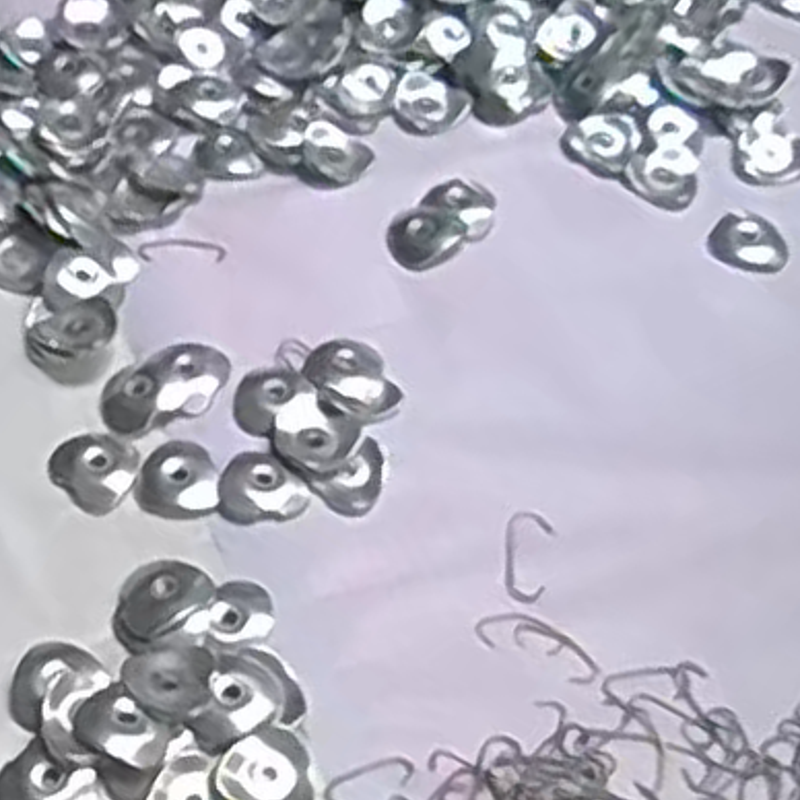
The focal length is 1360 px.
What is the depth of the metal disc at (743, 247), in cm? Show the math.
Opposite edges: (707, 246), (787, 247)
Real size ≈ 3.8 cm
Size in pixels = √((787 − 707)² + (247 − 246)²) = 80 px
Depth = focal length × real size ÷ size in pixels = 1360 × 3.8 ÷ 80 = 64.6 cm
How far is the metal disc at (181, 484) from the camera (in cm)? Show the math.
Opposite edges: (136, 480), (218, 479)
Real size ≈ 3.4 cm
Size in pixels = √((218 − 136)² + (480 − 479)²) = 82 px
Depth = focal length × real size ÷ size in pixels = 1360 × 3.4 ÷ 82 = 56.4 cm
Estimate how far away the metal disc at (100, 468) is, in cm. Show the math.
Opposite edges: (47, 472), (138, 472)
Real size ≈ 3.8 cm
Size in pixels = 138 − 47 = 91 px
Depth = focal length × real size ÷ size in pixels = 1360 × 3.8 ÷ 91 = 56.8 cm
